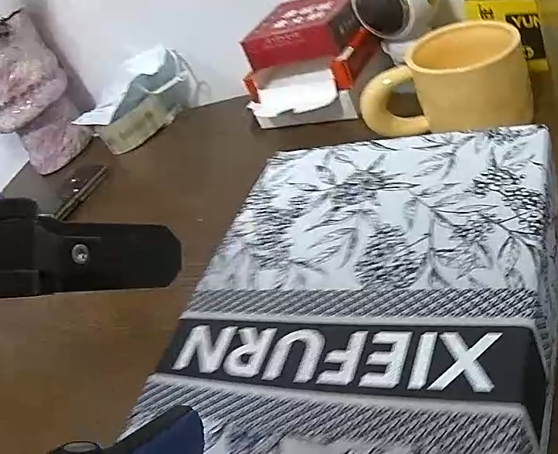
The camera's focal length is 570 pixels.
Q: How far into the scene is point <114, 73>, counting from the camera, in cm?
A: about 69.1 cm
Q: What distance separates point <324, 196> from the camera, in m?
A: about 0.246 m
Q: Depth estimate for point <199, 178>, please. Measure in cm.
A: about 49.9 cm
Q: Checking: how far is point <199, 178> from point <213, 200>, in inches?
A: about 2.0 in
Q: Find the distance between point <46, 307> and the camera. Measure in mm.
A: about 477 mm
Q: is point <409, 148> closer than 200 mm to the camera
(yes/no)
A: no
